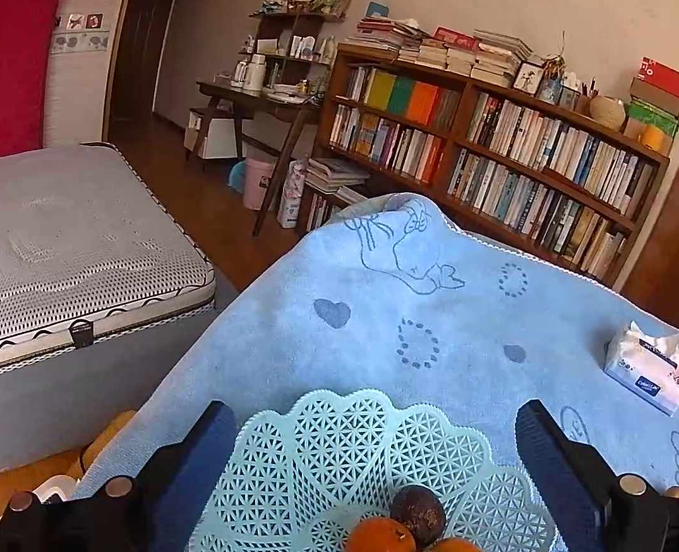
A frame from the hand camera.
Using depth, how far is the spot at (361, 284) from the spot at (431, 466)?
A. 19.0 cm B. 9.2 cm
A
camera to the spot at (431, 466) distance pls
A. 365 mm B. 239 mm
B
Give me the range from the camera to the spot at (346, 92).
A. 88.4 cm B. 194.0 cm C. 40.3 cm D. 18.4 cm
B
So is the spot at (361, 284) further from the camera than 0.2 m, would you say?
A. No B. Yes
B
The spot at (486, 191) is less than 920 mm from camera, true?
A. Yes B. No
B
